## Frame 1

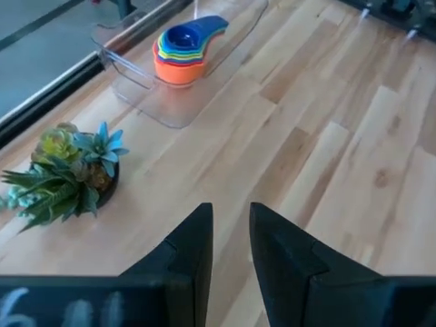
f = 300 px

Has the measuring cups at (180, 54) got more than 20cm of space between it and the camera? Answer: yep
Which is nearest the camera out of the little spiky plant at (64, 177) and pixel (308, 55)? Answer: little spiky plant at (64, 177)
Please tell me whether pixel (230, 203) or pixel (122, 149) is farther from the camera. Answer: pixel (230, 203)
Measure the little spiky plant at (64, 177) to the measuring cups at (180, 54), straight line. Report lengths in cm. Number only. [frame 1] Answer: 25.0
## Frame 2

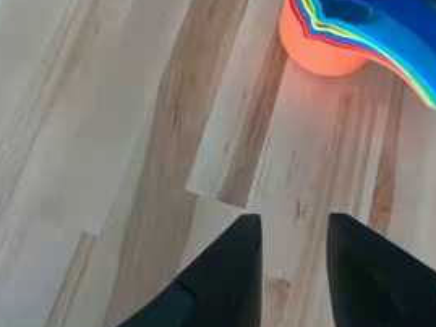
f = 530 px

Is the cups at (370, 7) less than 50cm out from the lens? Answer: yep
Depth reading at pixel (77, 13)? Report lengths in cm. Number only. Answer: 41.2
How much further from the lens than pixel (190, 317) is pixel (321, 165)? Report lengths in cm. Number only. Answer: 32.2
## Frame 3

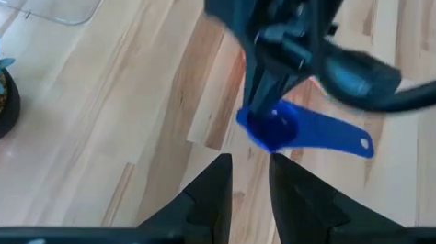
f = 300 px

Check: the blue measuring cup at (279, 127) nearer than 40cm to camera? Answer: yep
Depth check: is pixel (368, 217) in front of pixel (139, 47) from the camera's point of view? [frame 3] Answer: yep
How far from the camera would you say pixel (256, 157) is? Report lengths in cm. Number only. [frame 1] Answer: 44.7
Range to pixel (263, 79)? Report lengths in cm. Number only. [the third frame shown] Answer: 25.2
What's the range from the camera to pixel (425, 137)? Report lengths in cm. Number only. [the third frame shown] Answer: 41.9
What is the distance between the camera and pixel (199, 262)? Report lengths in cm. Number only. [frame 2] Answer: 8.2
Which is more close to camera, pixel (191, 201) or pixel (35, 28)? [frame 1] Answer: pixel (191, 201)
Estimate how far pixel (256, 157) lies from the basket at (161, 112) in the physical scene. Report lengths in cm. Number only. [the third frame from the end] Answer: 16.6
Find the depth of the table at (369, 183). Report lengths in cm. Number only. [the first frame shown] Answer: 44.8
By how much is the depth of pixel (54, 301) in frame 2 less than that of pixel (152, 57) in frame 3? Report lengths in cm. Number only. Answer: 6.2
